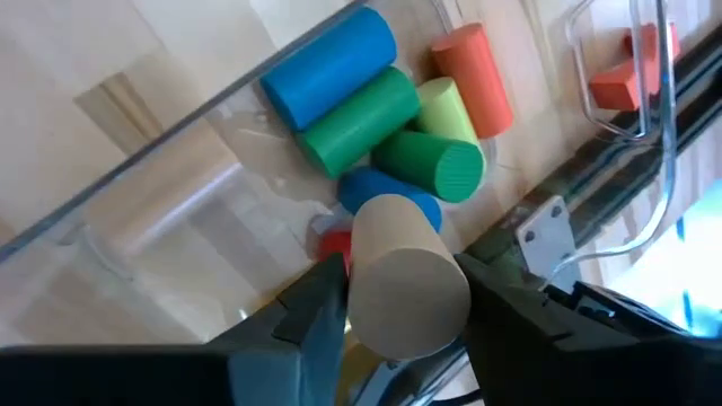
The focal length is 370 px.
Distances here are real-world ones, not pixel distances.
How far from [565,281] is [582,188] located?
0.264ft

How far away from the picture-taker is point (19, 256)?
0.523 feet

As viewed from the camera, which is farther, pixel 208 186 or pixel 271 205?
pixel 271 205

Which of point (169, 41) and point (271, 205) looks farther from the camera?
point (271, 205)

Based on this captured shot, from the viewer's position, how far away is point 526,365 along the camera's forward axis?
64 millimetres

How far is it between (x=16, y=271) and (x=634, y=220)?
1.576ft

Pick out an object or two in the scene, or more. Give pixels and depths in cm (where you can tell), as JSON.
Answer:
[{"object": "tan cylinder", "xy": [407, 276], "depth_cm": 8.5}, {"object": "clear bin", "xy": [169, 214]}]

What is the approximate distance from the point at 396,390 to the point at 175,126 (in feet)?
0.718

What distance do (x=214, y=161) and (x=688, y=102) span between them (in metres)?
0.419

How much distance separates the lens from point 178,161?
0.574 feet

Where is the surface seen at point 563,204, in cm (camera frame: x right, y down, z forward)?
(15.4, 0.1, 28.7)

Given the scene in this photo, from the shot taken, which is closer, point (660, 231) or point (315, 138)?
point (315, 138)

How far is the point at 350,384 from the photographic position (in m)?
0.243

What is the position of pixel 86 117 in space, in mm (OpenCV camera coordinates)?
(-121, -37, 156)

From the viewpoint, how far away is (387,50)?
0.175 metres

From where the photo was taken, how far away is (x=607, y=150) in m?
0.302

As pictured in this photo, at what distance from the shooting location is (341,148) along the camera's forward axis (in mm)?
178

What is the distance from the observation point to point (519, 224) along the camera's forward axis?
0.908 feet
